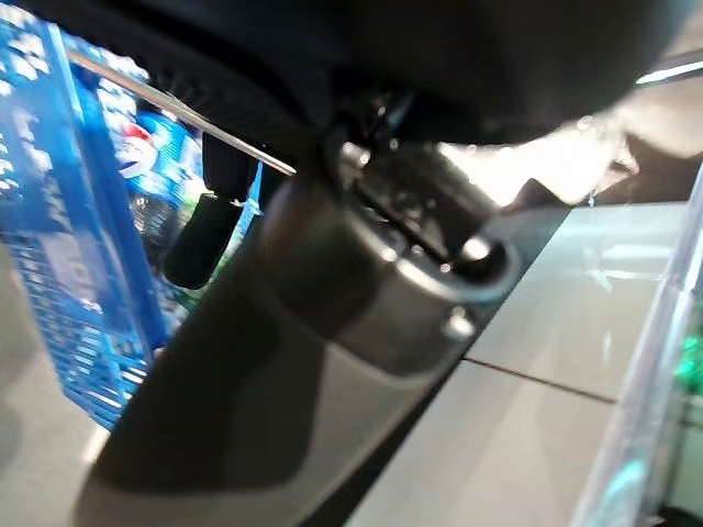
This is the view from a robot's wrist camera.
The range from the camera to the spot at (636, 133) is 110 centimetres.
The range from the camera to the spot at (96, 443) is 47 centimetres.
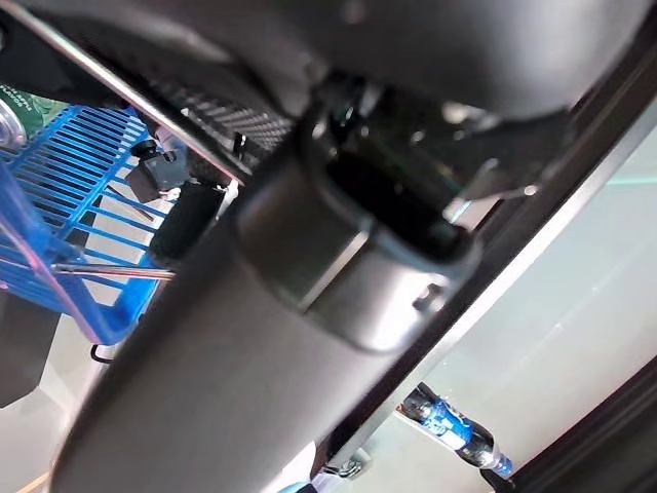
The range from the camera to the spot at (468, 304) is 40 centimetres.
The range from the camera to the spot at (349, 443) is 48 centimetres.
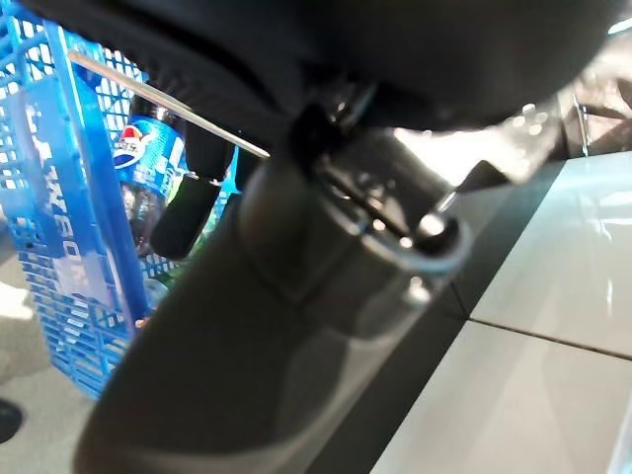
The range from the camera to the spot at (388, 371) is 62 centimetres.
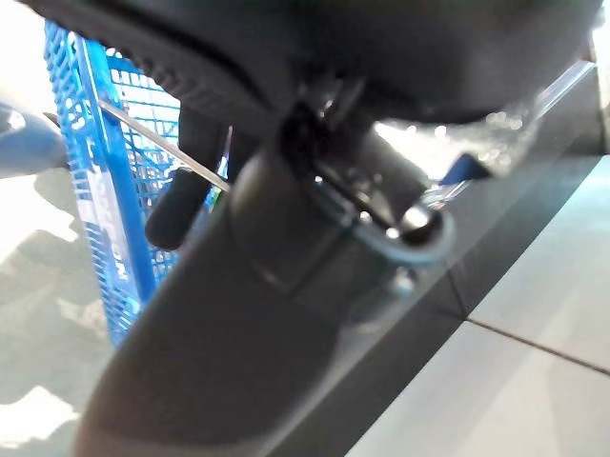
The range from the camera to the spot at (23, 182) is 40 centimetres.
